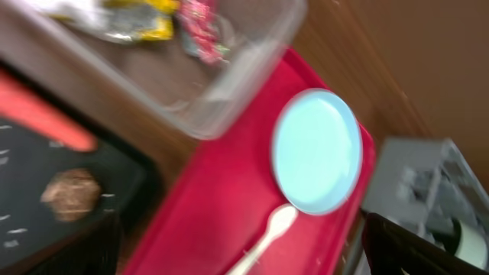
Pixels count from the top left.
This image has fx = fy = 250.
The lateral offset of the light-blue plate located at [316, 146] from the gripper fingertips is 113 mm to the right.
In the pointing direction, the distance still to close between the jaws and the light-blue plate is 276 mm.
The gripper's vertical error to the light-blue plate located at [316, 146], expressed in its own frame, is 112 mm down.
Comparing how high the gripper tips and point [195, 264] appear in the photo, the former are higher.
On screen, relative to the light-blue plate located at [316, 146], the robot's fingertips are lower.
